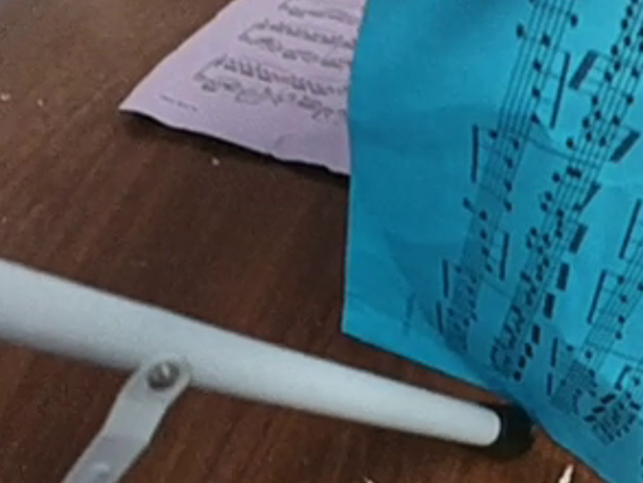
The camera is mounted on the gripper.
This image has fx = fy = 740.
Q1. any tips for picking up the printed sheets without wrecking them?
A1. Pinch an edge gently, don't crease

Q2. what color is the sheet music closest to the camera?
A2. Bright blue

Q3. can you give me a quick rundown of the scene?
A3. Two sheets of printed music, one blue and one pale purple, are on or over a dark brown wood-look surface. A whitish tube with a black end cap runs across the lower part of the view, with a flat strut riveted to it. The blue sheet is on the right and the purple one is behind it, toward the top.

Q4. I need the actual distance from the tripod leg at column 117, row 333 to pixel column 18, row 368, not the on-screen one. I need it in cm.
A4. 20.6 cm

